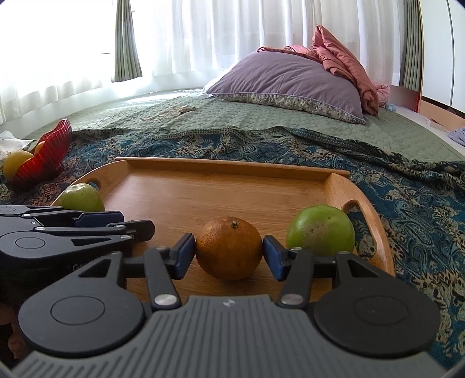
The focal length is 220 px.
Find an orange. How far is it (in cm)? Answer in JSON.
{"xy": [229, 249], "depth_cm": 12.3}
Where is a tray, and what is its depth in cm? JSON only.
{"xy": [218, 191], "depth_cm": 27.8}
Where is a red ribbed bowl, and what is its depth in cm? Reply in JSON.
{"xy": [46, 151], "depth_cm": 30.4}
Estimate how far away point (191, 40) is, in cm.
134.8
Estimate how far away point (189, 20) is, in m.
1.255
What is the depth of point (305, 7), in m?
1.034
